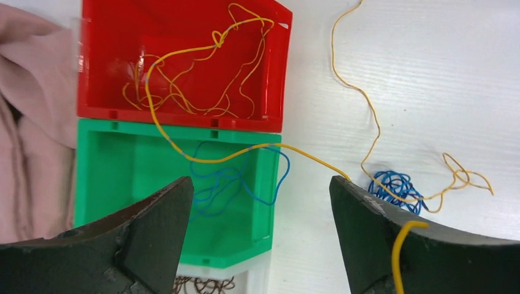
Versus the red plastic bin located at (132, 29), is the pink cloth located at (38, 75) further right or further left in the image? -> left
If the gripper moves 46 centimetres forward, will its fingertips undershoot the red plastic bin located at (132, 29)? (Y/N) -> N
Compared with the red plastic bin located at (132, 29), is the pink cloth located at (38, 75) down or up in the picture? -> down
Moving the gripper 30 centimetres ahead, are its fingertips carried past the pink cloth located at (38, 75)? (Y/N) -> Y
